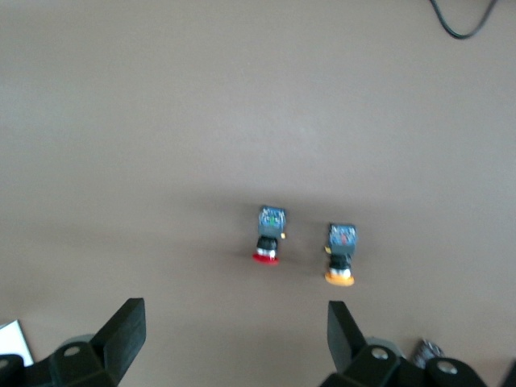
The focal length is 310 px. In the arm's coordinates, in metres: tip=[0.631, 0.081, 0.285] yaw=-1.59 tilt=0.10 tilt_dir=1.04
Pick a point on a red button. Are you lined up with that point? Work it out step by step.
Red button: at (268, 235)
Where the gripper would land: (267, 225)
Error right in the image ≈ 0.002 m
Error up in the image ≈ -0.012 m
Image right, in the arm's axes = (cos(yaw), sin(yaw)) = (cos(-1.59), sin(-1.59)) = (-0.019, -1.000)
Image up, in the arm's axes = (-sin(yaw), cos(yaw)) = (1.000, -0.019)
Move = error right × image right + error up × image up = 0.002 × (-0.019, -1.000) + (-0.012) × (1.000, -0.019) = (-0.012, -0.002) m
Target = tip + move = (0.631, 0.081) + (-0.012, -0.002) = (0.619, 0.079) m
Length of the move = √((-0.012)² + (-0.002)²) = 0.012 m
Lined up (within 0.02 m)? 0.012 < 0.02, so yes
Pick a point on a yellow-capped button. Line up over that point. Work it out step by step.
Yellow-capped button: at (342, 253)
Where the gripper would land: (267, 225)
Error right in the image ≈ 0.100 m
Error up in the image ≈ -0.037 m
Image right, in the arm's axes = (cos(yaw), sin(yaw)) = (cos(-1.59), sin(-1.59)) = (-0.019, -1.000)
Image up, in the arm's axes = (-sin(yaw), cos(yaw)) = (1.000, -0.019)
Move = error right × image right + error up × image up = 0.100 × (-0.019, -1.000) + (-0.037) × (1.000, -0.019) = (-0.039, -0.099) m
Target = tip + move = (0.631, 0.081) + (-0.039, -0.099) = (0.592, -0.018) m
Length of the move = √((-0.039)² + (-0.099)²) = 0.106 m
Lined up already (within 0.02 m)? 0.106 ≥ 0.02, so no
